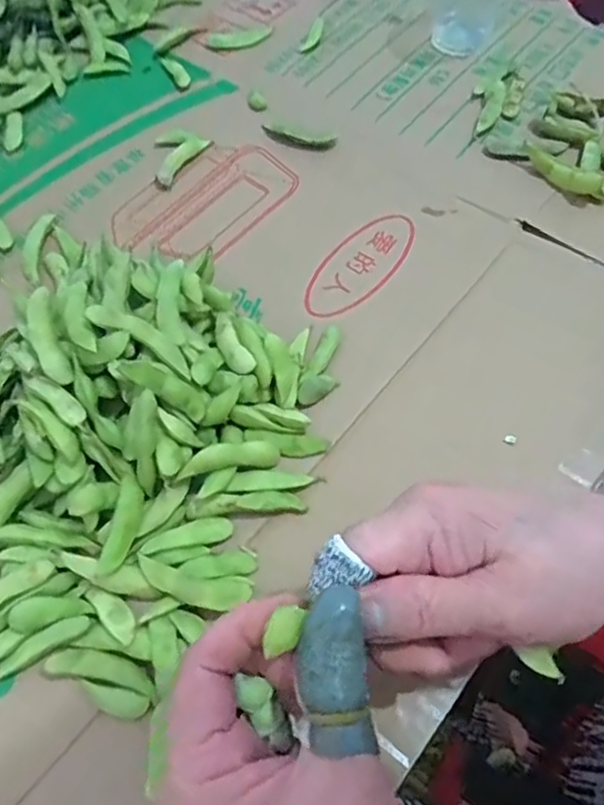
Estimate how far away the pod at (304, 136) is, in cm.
44.7
